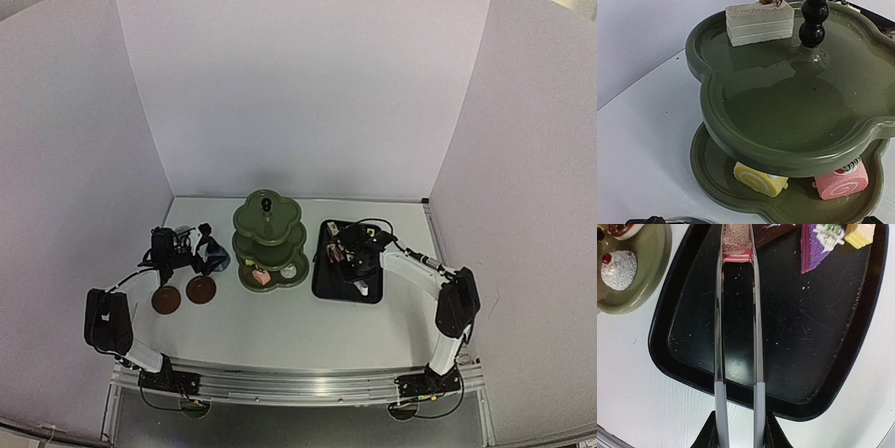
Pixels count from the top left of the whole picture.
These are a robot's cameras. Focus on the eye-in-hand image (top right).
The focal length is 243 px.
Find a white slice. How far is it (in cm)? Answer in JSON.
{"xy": [759, 23], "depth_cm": 23.6}
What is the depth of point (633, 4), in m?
0.359
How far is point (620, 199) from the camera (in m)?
0.270
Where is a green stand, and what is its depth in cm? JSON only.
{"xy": [814, 106], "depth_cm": 18.5}
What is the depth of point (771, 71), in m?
0.215
